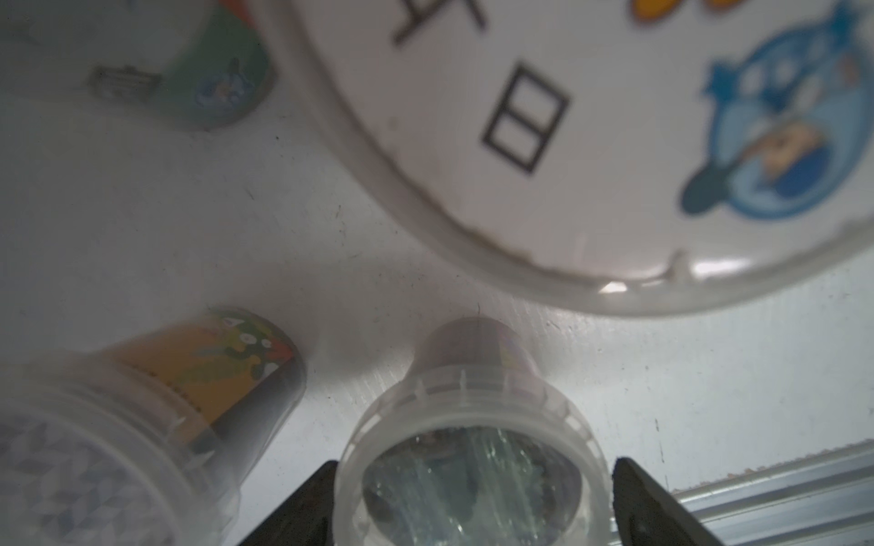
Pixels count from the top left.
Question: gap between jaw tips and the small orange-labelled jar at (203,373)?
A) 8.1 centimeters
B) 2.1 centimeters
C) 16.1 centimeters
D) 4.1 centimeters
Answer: A

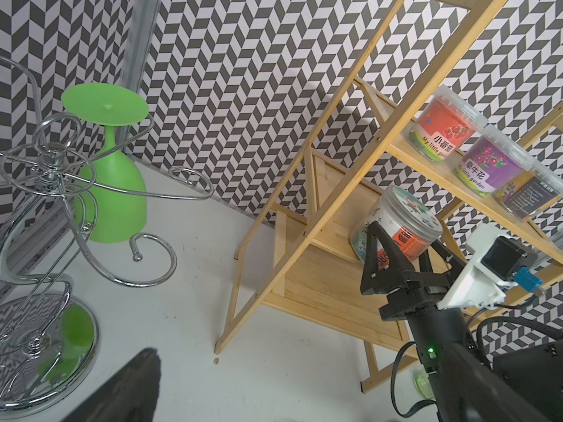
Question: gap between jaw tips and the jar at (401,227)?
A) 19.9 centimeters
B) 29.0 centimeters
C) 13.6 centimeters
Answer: B

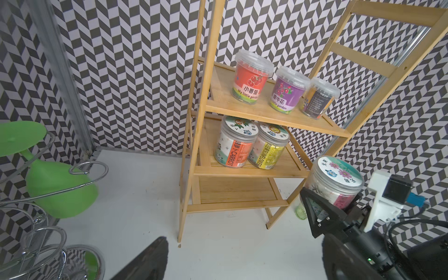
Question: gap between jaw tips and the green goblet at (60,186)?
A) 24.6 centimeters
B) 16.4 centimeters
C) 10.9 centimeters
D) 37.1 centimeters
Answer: D

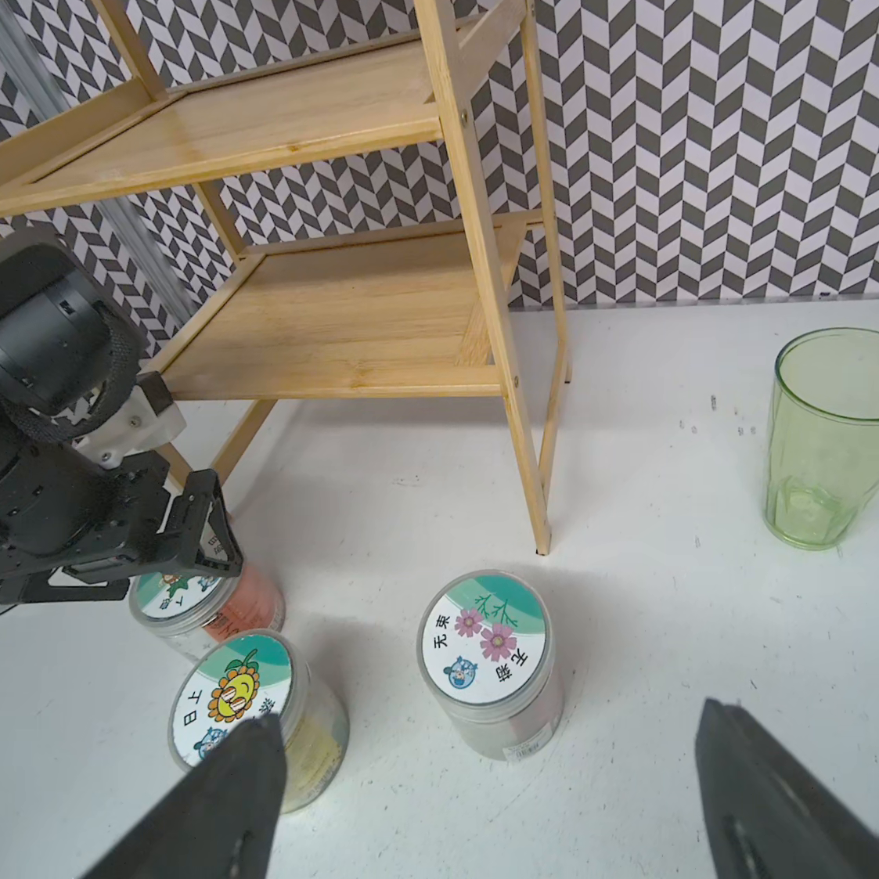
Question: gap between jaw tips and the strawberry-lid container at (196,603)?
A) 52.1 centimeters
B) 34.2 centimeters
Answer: B

